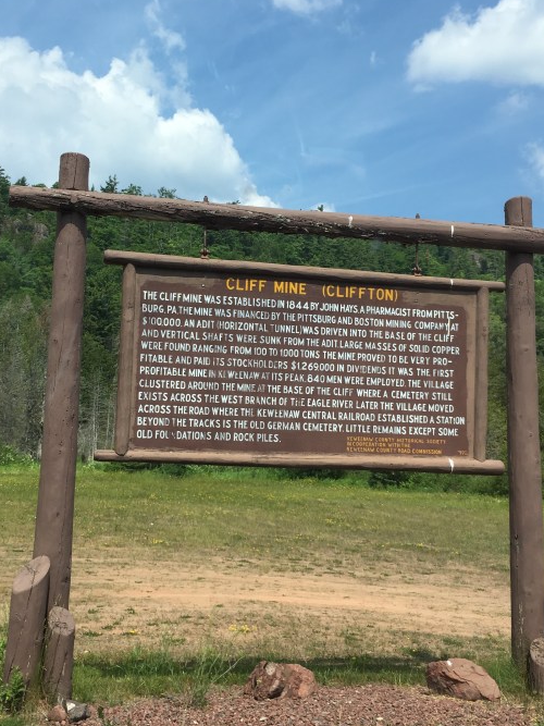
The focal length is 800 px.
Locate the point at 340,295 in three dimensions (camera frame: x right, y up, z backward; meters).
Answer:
(0.63, 0.63, -7.53)

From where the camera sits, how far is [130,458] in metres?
6.92

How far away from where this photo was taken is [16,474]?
3460cm

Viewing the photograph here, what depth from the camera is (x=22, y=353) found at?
76.3 meters

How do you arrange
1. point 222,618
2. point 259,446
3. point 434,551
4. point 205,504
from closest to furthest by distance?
point 259,446, point 222,618, point 434,551, point 205,504

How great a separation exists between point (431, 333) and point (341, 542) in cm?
1257

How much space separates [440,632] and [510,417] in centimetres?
420

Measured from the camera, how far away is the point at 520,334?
25.7 feet

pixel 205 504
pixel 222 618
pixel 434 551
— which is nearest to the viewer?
pixel 222 618

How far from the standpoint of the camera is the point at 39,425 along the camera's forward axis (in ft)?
221

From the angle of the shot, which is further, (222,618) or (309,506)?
(309,506)

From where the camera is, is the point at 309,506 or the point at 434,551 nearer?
the point at 434,551

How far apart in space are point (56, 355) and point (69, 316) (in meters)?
0.37

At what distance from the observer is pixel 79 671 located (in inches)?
304

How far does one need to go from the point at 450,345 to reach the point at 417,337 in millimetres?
349

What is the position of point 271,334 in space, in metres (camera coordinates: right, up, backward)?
(-0.01, 0.26, -7.34)

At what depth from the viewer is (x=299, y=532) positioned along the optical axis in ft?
67.6

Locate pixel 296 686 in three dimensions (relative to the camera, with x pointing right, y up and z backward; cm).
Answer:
(21, -278, -697)

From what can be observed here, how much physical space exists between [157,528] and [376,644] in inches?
423

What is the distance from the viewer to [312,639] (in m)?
9.79

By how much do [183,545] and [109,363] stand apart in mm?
58818

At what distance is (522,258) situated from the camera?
26.3 feet

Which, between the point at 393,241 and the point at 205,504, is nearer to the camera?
the point at 393,241
